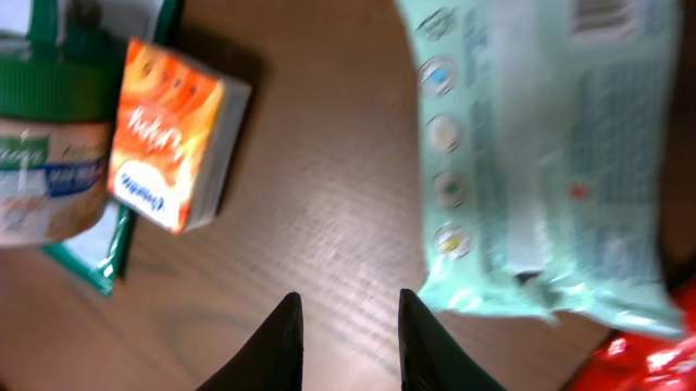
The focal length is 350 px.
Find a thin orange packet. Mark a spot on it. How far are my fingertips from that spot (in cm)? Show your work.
Where the fingertips would meet: pixel (343, 323), depth ~ 9.5 cm
Thin orange packet: pixel (182, 103), depth ~ 14.6 cm
Ahead = object depth - fingertip depth = 14.6 - 9.5 = 5.1 cm
Right of the fingertips ~ -6.7 cm
Down from the fingertips ~ -7.2 cm
Straight-line distance = sqrt(ahead**2 + right**2 + down**2) = sqrt(5.1**2 + (-6.7)**2 + (-7.2)**2) = 11.1 cm
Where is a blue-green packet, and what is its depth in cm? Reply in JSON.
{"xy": [547, 71], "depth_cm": 11.0}
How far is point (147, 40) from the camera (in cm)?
16.9
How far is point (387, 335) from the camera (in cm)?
16.6
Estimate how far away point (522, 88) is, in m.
0.113
